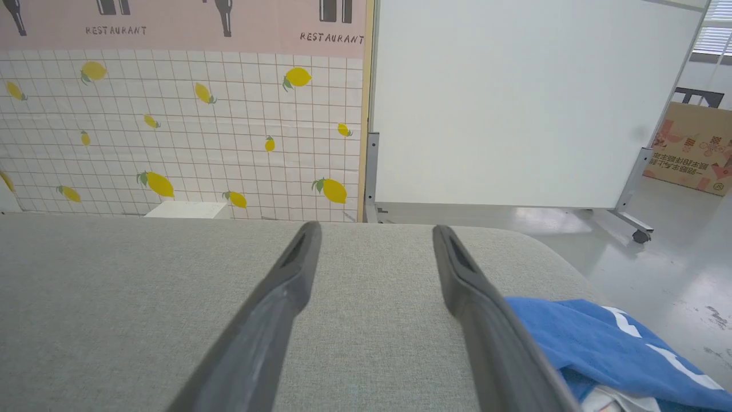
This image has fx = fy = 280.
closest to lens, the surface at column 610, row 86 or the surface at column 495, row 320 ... The surface at column 495, row 320.
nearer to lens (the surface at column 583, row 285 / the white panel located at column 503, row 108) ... The surface at column 583, row 285.
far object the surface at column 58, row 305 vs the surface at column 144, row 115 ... The surface at column 144, row 115.
